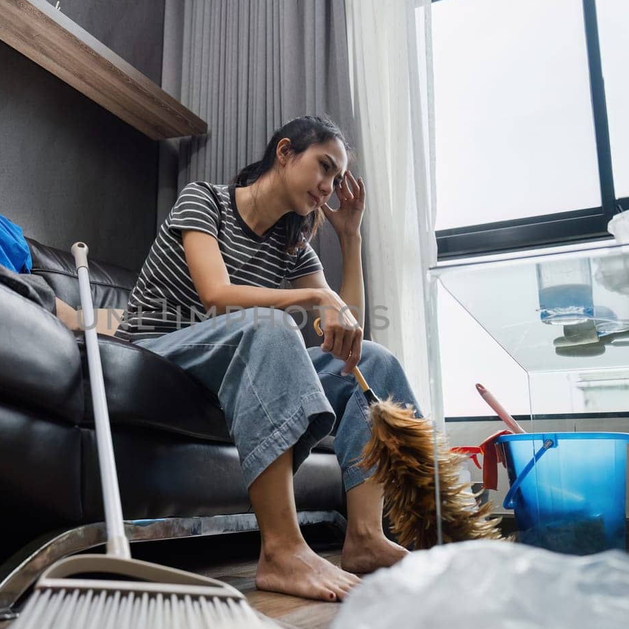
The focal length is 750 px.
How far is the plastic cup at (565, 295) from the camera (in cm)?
97.8
